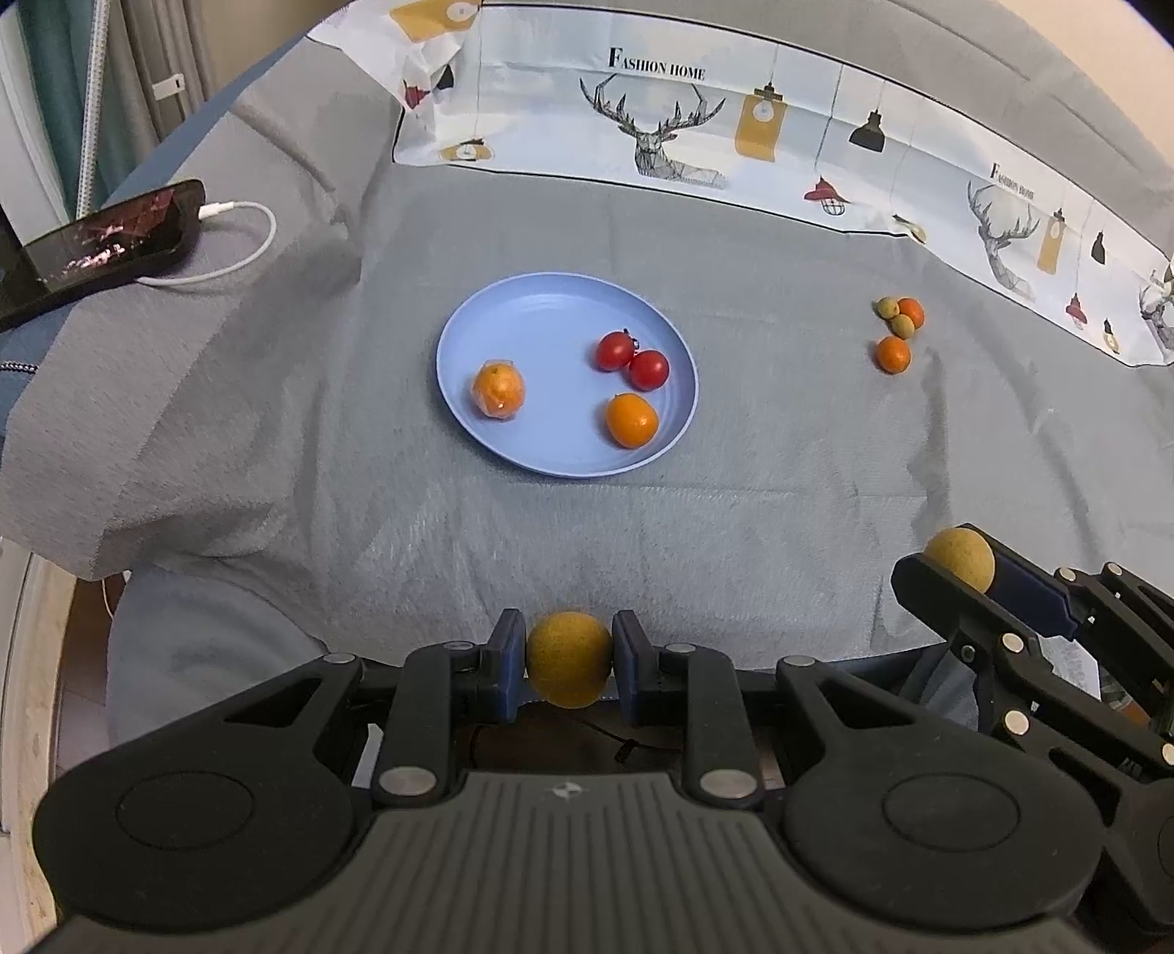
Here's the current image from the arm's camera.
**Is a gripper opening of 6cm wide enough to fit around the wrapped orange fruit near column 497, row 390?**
Yep

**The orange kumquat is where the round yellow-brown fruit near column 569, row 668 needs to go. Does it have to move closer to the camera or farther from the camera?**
Farther

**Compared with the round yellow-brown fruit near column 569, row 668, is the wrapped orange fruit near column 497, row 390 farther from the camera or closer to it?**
Farther

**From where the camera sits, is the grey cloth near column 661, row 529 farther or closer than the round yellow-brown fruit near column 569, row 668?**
Farther

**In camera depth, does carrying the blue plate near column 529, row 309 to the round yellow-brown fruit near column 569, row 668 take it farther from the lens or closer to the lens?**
Closer

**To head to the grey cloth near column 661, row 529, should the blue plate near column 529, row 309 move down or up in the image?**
Down

